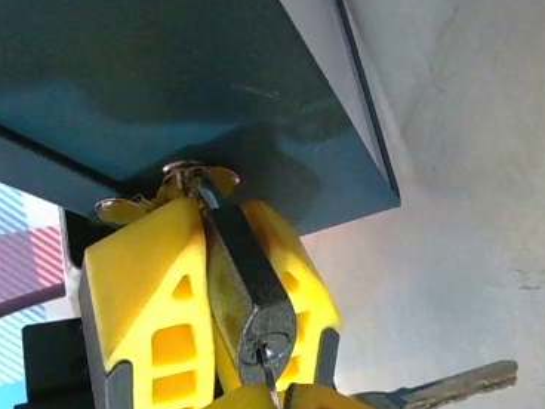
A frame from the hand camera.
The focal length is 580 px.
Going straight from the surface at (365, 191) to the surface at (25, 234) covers 23in.
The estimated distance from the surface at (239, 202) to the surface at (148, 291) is 2in.
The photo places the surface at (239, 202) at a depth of 7in.
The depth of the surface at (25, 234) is 27in.
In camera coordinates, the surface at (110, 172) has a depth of 5in.
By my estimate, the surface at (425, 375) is 9in from the camera.
